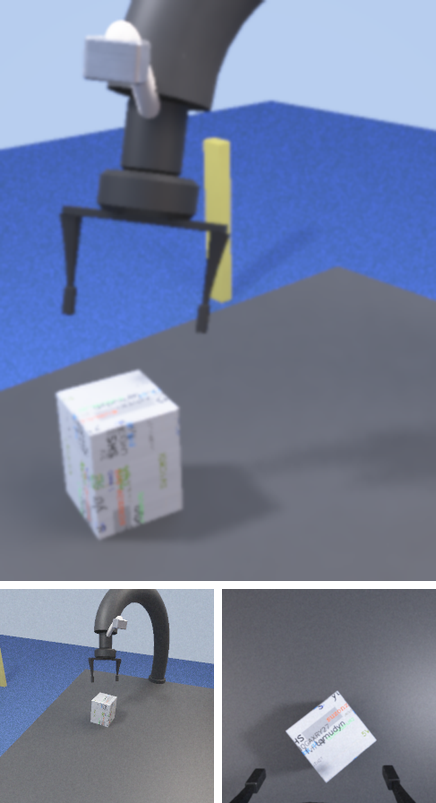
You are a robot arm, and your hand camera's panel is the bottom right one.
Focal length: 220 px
Check whether the distance from the camera to pixel [296, 598] is below 10 centimeters. True or false?
=> False.
Estimate the camera's range to pixel [332, 643]. No need to be exact.
=> 30 centimeters.
Is the box @ [331, 735] located more distant from the camera compared to pixel [282, 661]? True or false?
=> False.
Say how far the box @ [331, 735] is from pixel [291, 761]. No need to be exact.
=> 10 centimeters.
